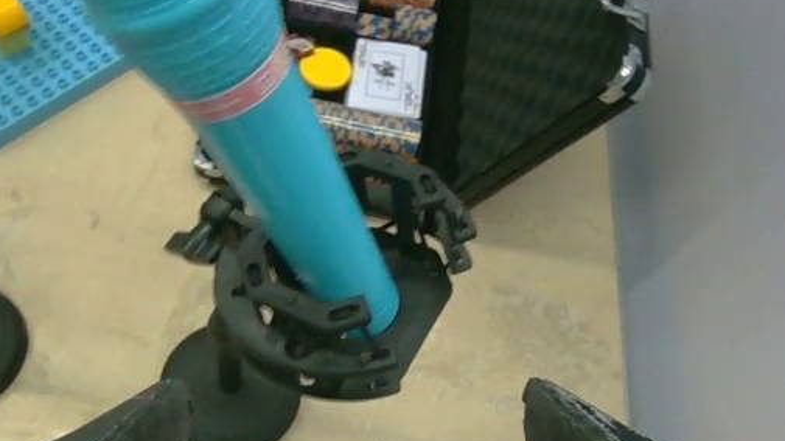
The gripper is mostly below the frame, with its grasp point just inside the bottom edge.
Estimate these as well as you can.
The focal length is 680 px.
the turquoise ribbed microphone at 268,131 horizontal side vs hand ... left
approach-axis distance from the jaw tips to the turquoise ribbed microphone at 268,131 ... 8.1 centimetres
